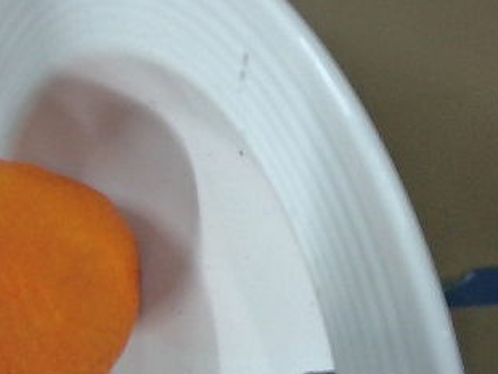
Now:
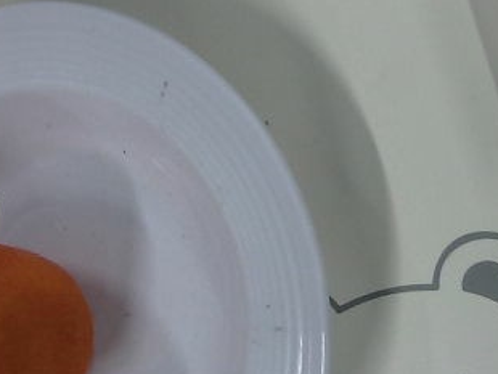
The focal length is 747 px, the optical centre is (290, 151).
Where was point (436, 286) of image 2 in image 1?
out of view
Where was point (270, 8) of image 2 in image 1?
out of view
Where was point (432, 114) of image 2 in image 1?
out of view
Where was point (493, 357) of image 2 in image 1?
out of view
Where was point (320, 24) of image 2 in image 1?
out of view
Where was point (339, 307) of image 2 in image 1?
out of view
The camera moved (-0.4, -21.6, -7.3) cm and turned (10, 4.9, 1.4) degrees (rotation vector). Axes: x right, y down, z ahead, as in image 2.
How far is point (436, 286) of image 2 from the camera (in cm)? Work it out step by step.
In image 1: out of view, so can't triangulate
Depth ≈ 24.9 cm
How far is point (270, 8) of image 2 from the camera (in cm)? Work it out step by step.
In image 1: out of view, so can't triangulate
Depth ≈ 26.7 cm
